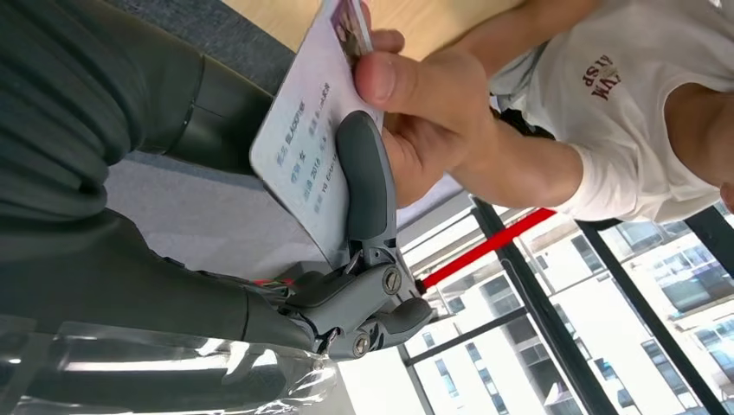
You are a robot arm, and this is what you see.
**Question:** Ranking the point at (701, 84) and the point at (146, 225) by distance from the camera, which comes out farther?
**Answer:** the point at (146, 225)

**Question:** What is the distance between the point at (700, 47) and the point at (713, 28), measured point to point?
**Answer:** 1.0 inches

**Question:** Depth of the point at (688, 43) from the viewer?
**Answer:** 21.8 inches

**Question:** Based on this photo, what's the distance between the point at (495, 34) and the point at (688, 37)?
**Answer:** 11.9 inches

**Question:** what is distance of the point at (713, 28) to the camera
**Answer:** 21.0 inches

